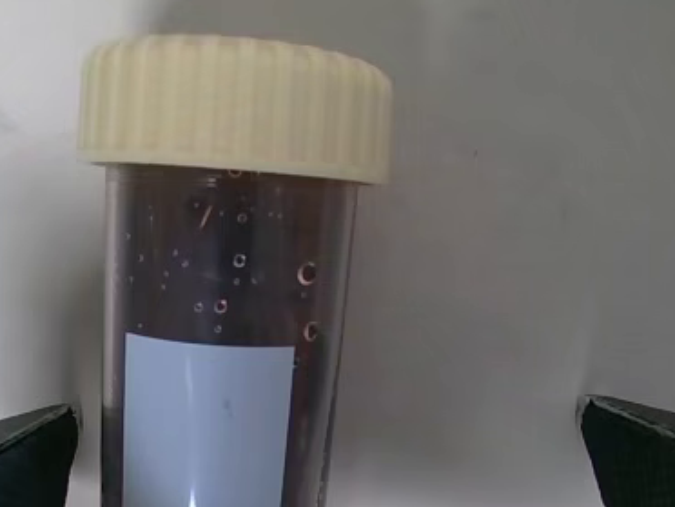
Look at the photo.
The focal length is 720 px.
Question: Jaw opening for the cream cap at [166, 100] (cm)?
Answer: 1.2 cm.

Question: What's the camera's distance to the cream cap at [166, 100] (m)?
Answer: 0.069 m.

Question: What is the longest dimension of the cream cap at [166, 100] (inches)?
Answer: 1.3 in.

